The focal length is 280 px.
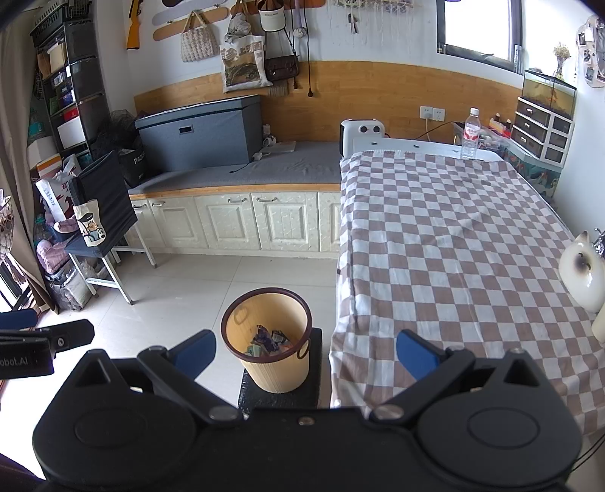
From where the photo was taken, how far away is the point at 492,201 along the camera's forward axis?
27.09 inches

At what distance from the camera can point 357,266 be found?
1.669 feet

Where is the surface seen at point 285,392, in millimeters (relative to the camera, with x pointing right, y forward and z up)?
(-75, 822, -409)

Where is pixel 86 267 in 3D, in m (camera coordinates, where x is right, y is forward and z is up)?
(-1.432, 1.400, -0.032)

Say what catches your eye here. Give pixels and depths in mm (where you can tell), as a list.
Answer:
- bin (267, 341): 837 mm
- plastic water bottle (470, 133)

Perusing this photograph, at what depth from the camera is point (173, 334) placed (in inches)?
50.69

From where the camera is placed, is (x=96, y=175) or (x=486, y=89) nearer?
(x=96, y=175)

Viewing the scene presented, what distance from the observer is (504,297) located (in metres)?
0.427

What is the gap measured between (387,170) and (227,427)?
88.1 centimetres

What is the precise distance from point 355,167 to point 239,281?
0.966 metres

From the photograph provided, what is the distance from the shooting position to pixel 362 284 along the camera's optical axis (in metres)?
0.474

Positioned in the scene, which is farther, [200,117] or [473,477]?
[200,117]

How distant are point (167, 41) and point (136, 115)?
0.618m

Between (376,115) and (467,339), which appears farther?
(376,115)

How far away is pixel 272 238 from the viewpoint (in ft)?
5.209

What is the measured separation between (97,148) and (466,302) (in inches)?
73.85

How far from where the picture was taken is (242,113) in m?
1.306

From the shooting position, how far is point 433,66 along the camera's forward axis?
127.5cm
